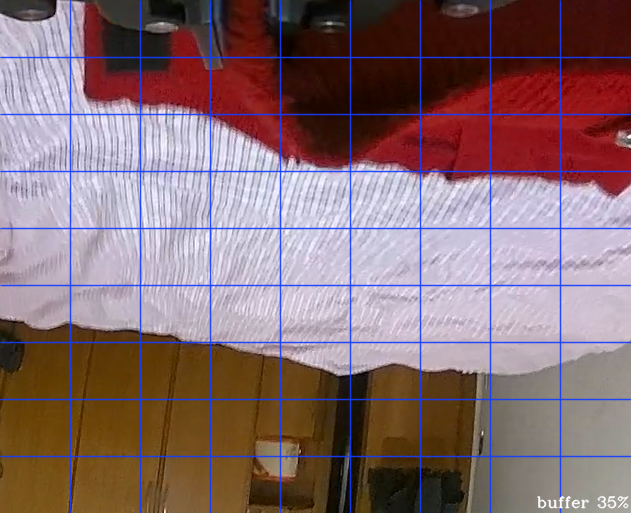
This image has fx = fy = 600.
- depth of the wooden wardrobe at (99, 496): 241 cm.
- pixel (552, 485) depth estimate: 265 cm.
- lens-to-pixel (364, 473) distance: 298 cm.
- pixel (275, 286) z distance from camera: 89 cm.
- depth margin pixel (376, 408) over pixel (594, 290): 228 cm.
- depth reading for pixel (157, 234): 67 cm.
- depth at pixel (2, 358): 241 cm.
